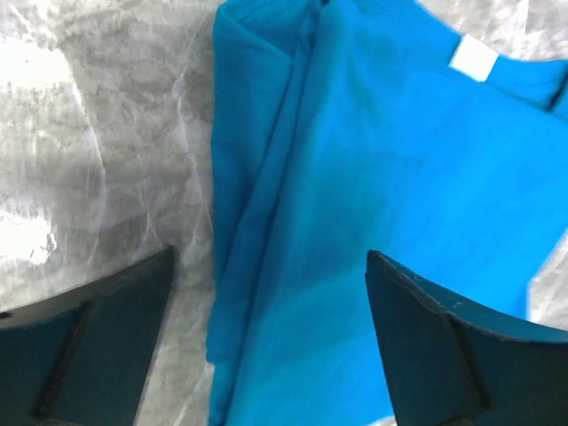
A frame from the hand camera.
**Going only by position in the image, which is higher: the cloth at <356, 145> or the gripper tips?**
The cloth at <356, 145>.

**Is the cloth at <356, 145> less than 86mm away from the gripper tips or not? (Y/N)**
Y.

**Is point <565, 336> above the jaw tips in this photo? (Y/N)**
N.

